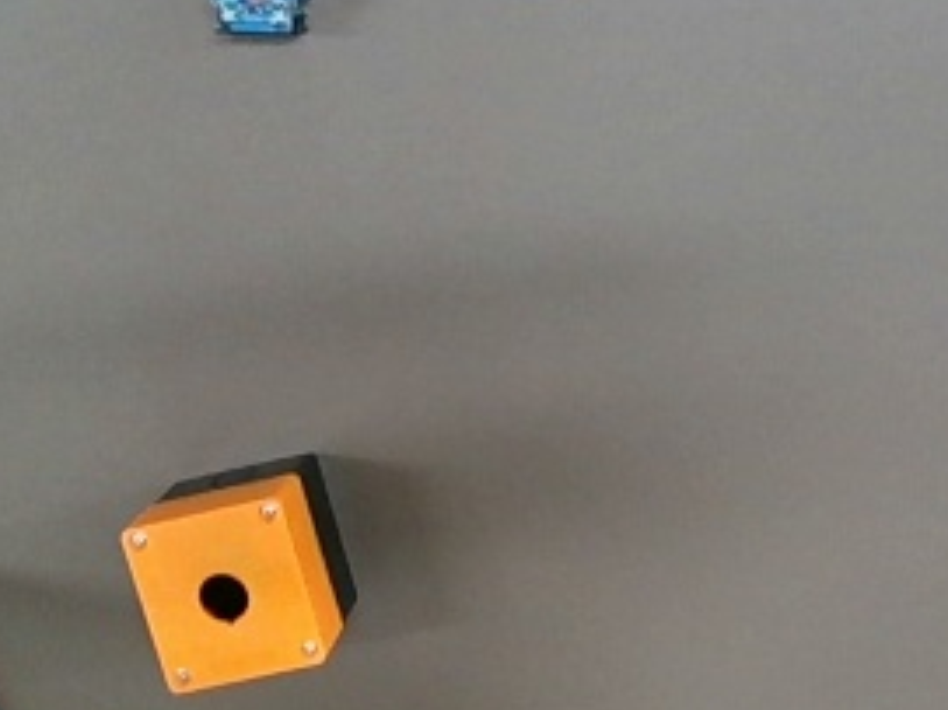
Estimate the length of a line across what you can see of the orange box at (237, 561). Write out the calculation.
Physical size ≈ 8.9 cm
Edges: (213, 477), (269, 672)
Apparent size = sqrt((269 - 213)^2 + (672 - 477)^2) = 203 px
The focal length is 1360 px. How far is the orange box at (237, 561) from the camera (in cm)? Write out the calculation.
Depth = focal length * physical size / apparent size = 1360 * 8.9 / 203 = 59.6 cm
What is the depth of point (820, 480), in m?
0.636
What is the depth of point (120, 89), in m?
0.607
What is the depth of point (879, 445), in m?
0.633
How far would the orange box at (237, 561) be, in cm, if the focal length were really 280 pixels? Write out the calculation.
Depth = focal length * physical size / apparent size = 280 * 8.9 / 203 = 12.3 cm
